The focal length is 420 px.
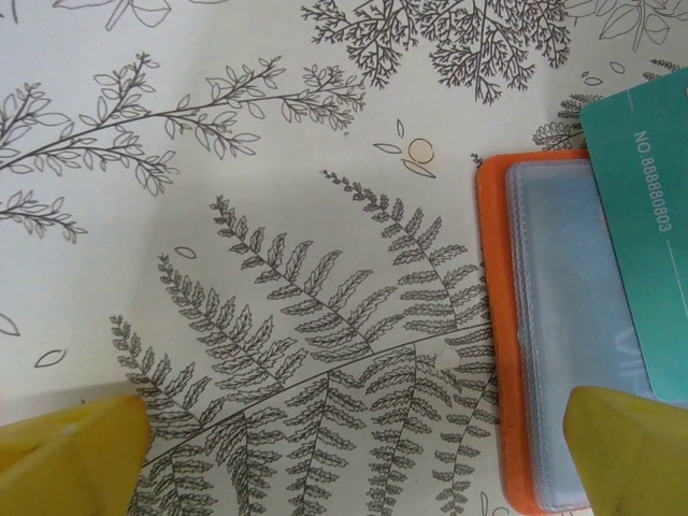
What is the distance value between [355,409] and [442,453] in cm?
2.8

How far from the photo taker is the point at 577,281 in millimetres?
110

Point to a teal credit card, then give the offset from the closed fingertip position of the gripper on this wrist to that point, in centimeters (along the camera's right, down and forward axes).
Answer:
[648,226], offset (7.7, -4.3, 1.4)

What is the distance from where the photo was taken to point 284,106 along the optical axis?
110 mm

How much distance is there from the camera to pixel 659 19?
13.4cm

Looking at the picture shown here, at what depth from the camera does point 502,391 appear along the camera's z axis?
0.372 feet

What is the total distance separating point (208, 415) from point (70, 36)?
3.89 inches

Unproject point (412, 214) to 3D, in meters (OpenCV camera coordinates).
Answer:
(0.018, -0.012, 0.115)

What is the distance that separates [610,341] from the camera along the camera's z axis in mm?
111

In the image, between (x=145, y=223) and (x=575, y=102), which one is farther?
(x=575, y=102)

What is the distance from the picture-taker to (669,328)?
108mm

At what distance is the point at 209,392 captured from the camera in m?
0.10

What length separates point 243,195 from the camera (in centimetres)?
10.7

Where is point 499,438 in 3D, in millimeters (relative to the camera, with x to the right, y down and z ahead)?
(43, 50, 117)

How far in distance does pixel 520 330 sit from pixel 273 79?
94 mm

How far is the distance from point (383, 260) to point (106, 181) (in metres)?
0.07

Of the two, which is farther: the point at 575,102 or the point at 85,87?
the point at 575,102
